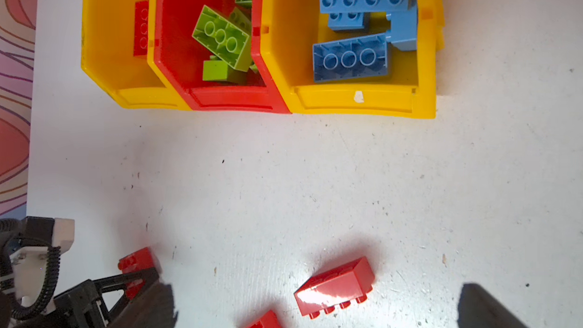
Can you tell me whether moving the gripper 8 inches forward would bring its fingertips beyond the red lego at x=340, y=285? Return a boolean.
True
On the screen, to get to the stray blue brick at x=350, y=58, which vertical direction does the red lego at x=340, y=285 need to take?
Up
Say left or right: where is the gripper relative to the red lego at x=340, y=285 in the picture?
Left
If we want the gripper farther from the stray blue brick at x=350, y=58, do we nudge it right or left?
Left
